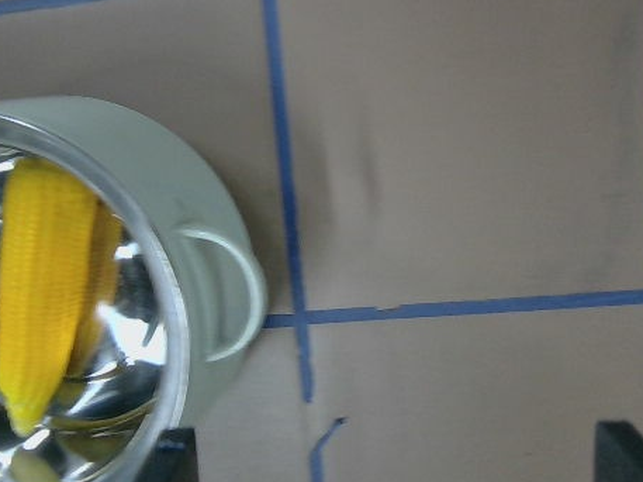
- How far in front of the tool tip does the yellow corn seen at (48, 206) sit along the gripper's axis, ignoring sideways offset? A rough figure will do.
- ~21 centimeters
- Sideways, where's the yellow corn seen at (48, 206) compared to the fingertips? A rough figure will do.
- left 18 centimeters
